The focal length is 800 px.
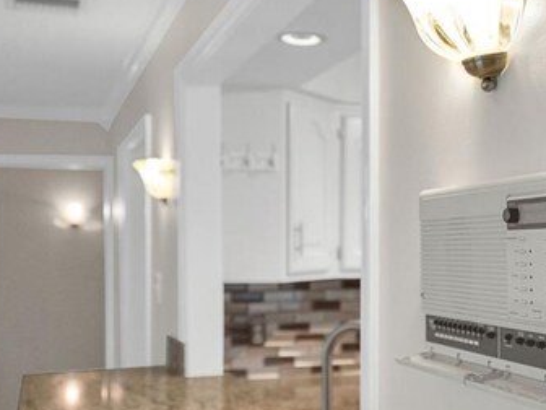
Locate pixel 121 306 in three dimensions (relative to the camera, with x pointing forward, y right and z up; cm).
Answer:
(503, -94, -63)

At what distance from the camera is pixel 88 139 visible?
5.79m

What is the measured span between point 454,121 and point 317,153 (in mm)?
2920

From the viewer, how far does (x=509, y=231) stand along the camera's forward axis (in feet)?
2.70

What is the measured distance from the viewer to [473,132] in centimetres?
97

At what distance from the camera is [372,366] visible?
1248 millimetres

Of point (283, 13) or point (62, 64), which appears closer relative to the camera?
point (283, 13)

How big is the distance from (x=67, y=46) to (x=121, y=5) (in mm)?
753

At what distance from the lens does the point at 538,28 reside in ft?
2.79

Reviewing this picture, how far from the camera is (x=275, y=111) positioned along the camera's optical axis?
149 inches

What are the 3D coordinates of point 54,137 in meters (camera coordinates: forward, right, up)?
(5.74, -1.51, 0.46)

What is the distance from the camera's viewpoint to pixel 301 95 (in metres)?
3.89

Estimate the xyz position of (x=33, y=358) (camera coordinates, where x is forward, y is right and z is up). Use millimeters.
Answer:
(6533, -1910, -1233)

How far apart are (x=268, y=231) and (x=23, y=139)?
8.60 ft

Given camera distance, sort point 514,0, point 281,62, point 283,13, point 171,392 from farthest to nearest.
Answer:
point 281,62 > point 171,392 > point 283,13 > point 514,0

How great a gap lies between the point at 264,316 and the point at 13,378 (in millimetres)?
3454

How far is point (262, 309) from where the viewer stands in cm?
379

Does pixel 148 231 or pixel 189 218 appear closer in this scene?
pixel 189 218

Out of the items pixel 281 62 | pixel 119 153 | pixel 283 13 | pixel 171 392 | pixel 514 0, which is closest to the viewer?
pixel 514 0

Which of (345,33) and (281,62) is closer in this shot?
(345,33)

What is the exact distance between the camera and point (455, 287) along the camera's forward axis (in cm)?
94

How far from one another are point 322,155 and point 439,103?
9.51ft

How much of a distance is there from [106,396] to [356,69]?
1.92 meters
